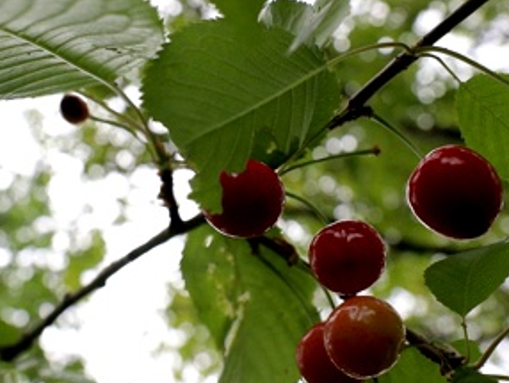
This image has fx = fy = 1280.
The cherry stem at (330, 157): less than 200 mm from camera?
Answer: No.
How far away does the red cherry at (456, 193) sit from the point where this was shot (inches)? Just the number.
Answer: 10.6
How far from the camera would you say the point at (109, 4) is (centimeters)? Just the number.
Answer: 22.9
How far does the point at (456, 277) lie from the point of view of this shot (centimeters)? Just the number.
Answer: 27.7
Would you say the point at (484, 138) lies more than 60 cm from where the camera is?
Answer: No.
